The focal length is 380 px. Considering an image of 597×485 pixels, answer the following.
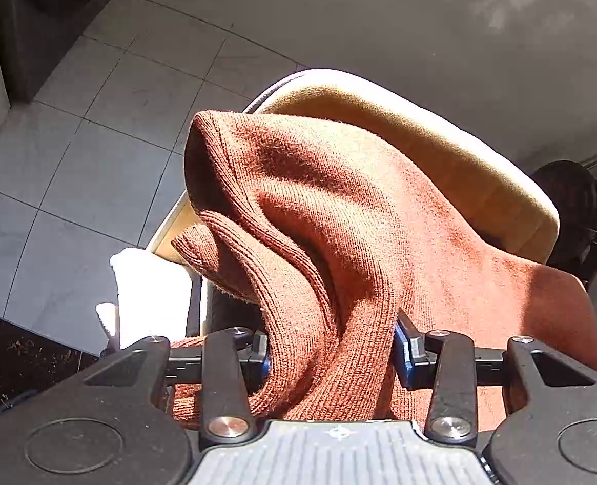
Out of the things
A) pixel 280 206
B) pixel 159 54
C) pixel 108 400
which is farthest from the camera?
pixel 159 54

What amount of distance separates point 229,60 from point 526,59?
1.120 m

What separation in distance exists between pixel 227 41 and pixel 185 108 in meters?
0.367

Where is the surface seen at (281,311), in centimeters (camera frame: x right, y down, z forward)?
(-0.5, 2.1, 11.5)

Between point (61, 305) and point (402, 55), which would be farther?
point (402, 55)

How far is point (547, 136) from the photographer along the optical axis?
1458mm

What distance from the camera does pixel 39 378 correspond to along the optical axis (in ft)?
2.325

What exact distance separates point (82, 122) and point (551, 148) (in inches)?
75.66

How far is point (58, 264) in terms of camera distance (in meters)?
0.813

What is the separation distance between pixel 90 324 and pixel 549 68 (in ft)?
5.758

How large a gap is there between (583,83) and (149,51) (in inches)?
65.10

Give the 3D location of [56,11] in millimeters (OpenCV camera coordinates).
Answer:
(-643, -571, 702)

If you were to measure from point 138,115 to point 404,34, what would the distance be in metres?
0.962

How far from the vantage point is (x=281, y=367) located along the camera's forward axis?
0.108 m

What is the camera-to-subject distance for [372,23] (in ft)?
3.935

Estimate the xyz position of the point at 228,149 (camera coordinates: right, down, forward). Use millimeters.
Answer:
(-24, -32, 129)

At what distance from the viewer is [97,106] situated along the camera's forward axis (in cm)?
95.2

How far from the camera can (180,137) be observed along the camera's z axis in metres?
1.055

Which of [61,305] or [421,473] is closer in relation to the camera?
[421,473]

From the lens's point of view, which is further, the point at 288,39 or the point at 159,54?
the point at 288,39

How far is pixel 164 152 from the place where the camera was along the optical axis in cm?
102.0

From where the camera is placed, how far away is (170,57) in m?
1.111

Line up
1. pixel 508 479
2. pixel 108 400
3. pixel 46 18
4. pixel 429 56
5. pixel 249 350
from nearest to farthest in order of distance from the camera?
pixel 508 479
pixel 108 400
pixel 249 350
pixel 46 18
pixel 429 56
